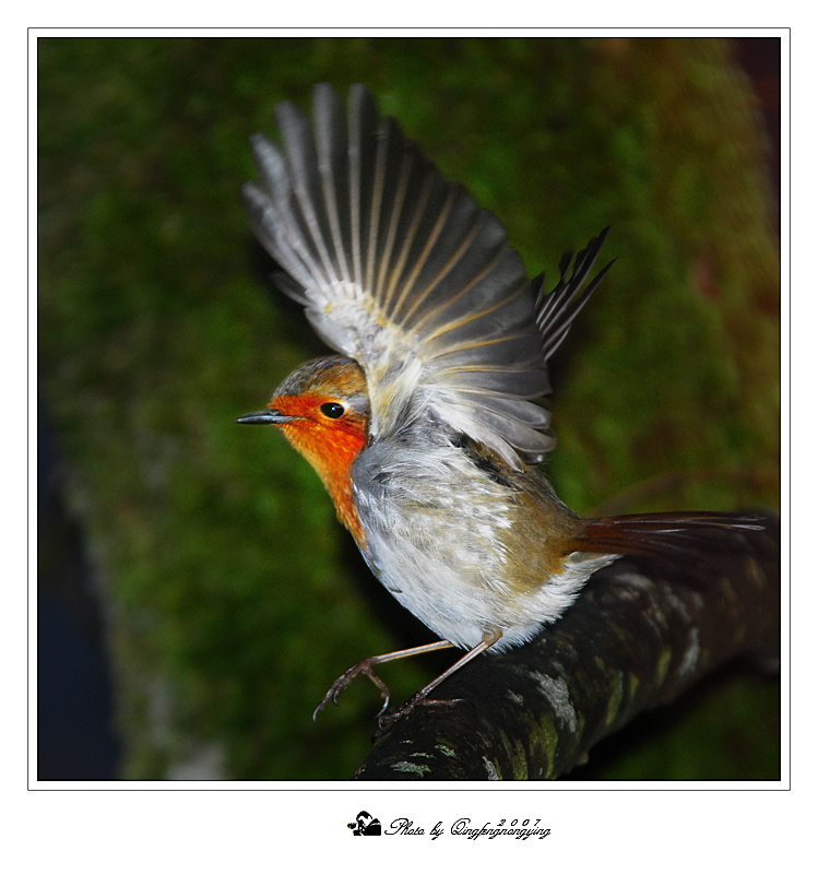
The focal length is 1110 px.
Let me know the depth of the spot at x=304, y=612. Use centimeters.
approximately 27.1 cm
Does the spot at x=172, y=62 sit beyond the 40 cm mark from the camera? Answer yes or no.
no
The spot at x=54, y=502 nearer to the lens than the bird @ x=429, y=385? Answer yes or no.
no
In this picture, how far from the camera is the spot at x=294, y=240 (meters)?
approximately 0.209 m
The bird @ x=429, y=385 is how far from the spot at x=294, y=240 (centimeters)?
approximately 3.7 cm
